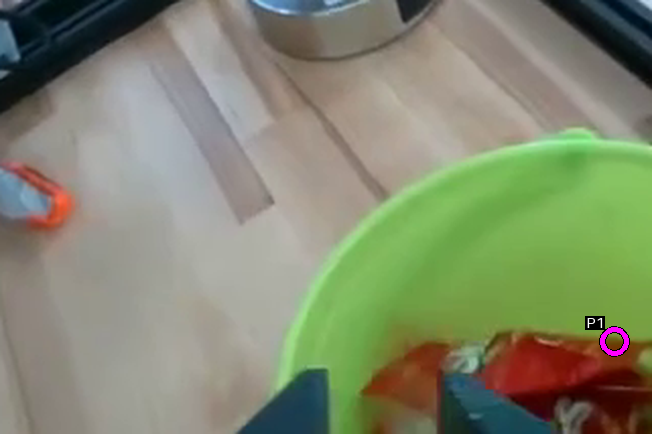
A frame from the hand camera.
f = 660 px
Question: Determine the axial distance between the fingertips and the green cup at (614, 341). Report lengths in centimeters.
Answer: roughly 10.4cm

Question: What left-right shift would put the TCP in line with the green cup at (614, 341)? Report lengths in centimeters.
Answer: right 8.2cm

